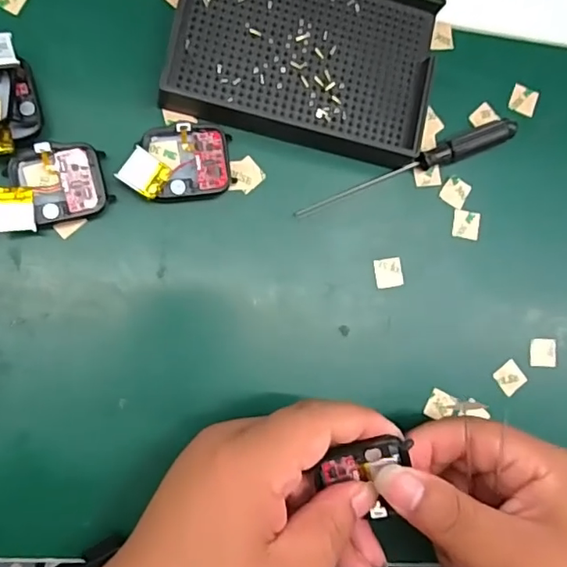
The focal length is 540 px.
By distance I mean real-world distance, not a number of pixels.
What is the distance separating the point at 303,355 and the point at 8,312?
151mm

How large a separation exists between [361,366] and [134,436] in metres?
0.123

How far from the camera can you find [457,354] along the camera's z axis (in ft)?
1.021

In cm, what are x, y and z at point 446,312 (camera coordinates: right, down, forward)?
(9.0, 1.6, 31.1)

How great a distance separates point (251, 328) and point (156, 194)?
85mm

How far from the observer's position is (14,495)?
9.87 inches

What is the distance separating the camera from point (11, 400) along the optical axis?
253mm

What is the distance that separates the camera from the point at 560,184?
1.086ft

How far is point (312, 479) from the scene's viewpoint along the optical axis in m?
0.251

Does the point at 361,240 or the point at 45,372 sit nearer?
the point at 45,372

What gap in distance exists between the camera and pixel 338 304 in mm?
297

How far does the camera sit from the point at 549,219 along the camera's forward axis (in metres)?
0.330

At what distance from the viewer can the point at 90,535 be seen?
0.838 feet

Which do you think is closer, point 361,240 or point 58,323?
point 58,323

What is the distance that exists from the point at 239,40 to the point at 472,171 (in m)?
0.148

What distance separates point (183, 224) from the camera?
0.913ft

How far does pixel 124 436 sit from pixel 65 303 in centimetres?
7.2

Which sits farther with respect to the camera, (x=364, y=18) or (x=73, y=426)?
(x=364, y=18)

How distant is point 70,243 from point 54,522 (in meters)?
0.135

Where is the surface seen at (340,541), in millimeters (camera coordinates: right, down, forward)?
(23, 106, 228)

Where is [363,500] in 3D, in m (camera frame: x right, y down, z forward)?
(0.035, 0.095, 0.244)
